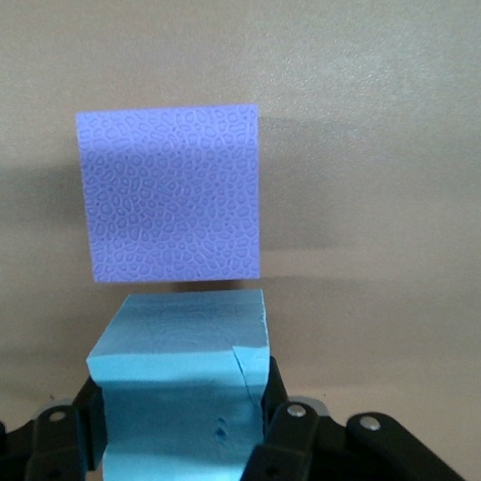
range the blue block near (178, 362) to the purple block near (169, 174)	0.061 m
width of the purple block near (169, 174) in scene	0.057 m
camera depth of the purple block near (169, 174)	0.129 m
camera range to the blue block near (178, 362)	0.129 m
